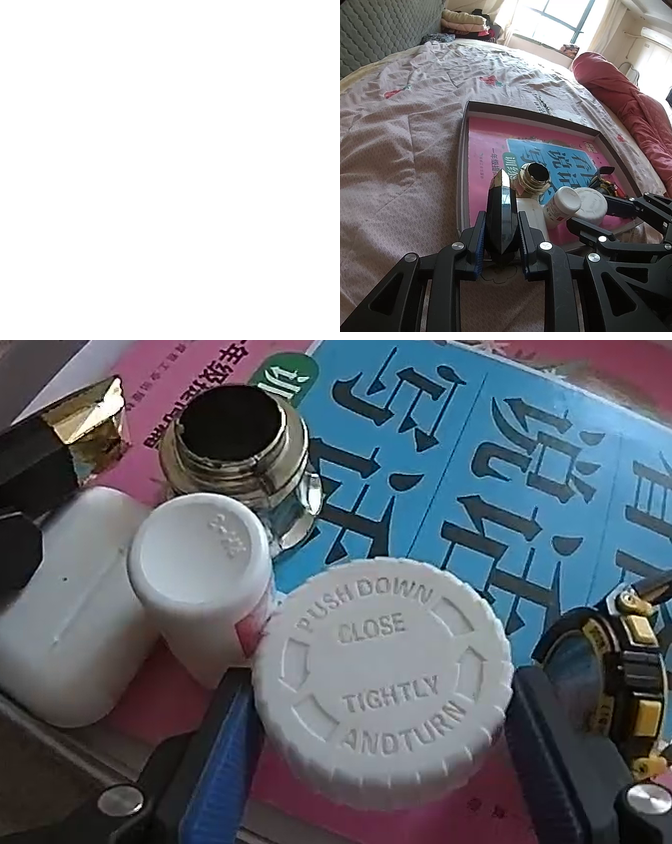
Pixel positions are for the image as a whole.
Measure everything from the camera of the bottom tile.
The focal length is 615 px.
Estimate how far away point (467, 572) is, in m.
0.161
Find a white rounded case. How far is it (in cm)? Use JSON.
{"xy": [64, 606], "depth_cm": 12.2}
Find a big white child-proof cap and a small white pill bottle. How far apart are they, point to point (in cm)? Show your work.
Big white child-proof cap: pixel (383, 683), depth: about 10.7 cm
Small white pill bottle: pixel (200, 578), depth: about 10.3 cm
Difference in the image plane: about 3.7 cm
Depth difference = 10.7 - 10.3 = 0.4 cm
Distance = sqrt(difference in the image plane^2 + depth difference^2) = sqrt(3.7^2 + 0.4^2) = 3.7 cm
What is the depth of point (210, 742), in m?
0.092
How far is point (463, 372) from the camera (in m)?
0.202
